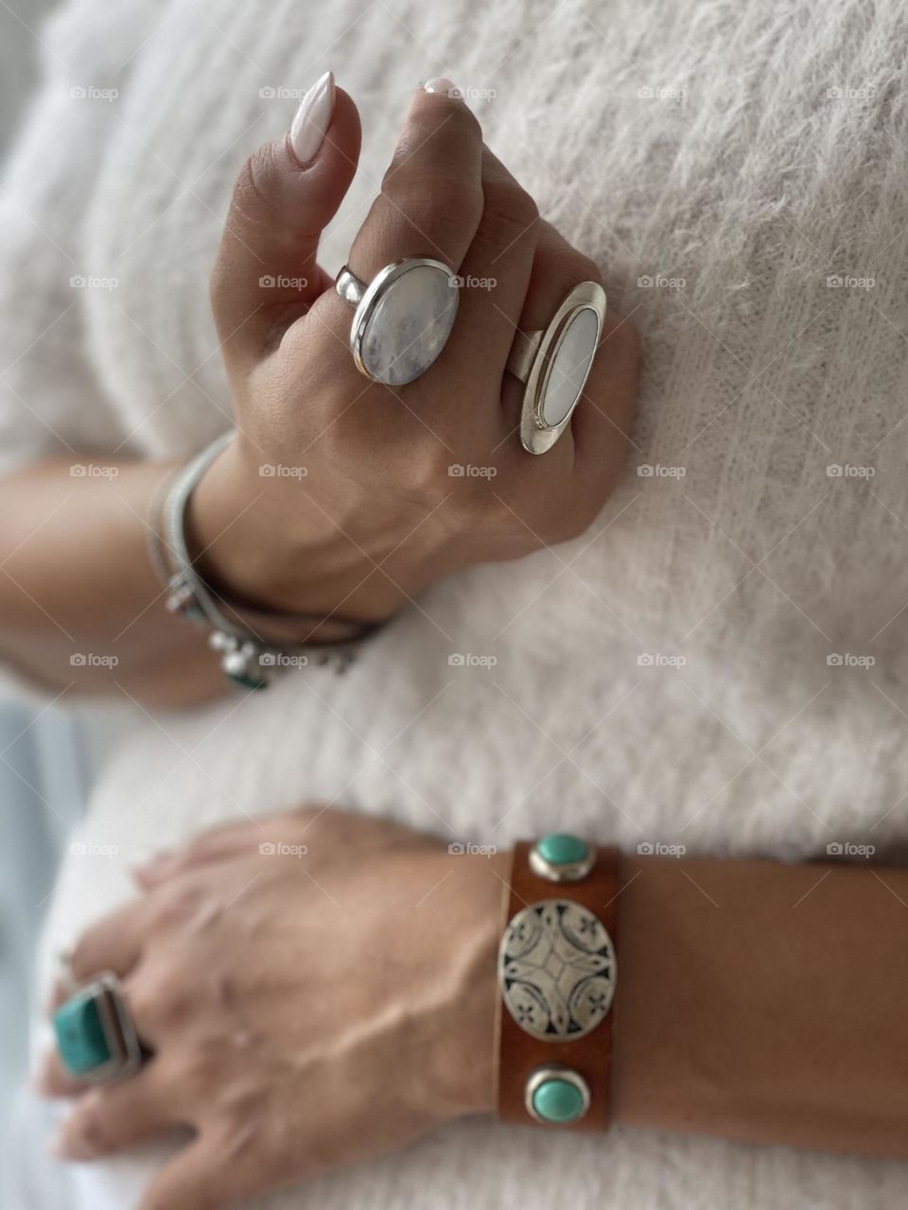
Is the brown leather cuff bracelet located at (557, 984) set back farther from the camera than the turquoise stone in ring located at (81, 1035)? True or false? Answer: False
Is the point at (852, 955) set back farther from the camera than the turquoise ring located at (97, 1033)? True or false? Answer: False
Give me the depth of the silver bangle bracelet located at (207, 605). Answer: The depth is 35.6 cm.
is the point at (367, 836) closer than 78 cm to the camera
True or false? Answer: True
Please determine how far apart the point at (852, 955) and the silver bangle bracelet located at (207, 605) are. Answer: approx 15.9 cm
